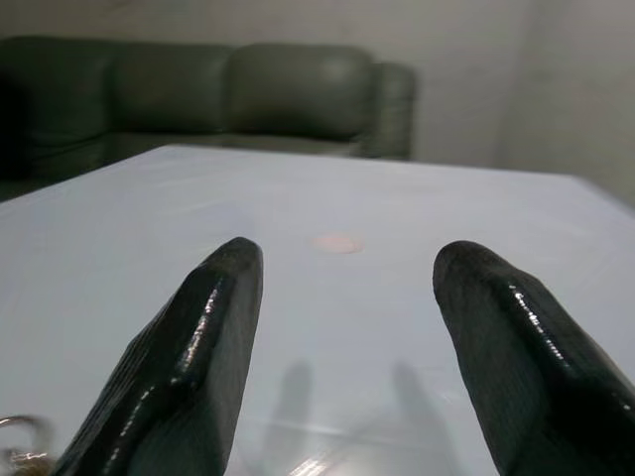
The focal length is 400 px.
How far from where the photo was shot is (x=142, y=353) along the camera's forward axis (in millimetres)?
60

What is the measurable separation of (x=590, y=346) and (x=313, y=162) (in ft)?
2.781

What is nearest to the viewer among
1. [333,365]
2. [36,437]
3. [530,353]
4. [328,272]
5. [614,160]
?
[530,353]

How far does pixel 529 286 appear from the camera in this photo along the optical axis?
71 millimetres

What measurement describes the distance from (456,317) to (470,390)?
1.5 centimetres

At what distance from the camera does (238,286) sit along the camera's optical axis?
0.242 feet

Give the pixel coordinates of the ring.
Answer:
[21,426]

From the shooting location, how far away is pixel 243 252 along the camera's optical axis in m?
0.087

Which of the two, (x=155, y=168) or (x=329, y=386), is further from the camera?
(x=155, y=168)

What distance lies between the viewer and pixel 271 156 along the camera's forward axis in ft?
2.953

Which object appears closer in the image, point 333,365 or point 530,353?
point 530,353

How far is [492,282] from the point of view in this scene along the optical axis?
74 millimetres

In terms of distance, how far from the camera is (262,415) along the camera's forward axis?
0.635 feet

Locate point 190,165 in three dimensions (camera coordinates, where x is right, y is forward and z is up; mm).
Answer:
(-262, 836, 142)

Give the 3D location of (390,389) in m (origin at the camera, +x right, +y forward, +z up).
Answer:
(0.039, 0.213, -0.083)

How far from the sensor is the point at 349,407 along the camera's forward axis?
20.1 centimetres

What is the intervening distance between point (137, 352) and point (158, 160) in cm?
87.3
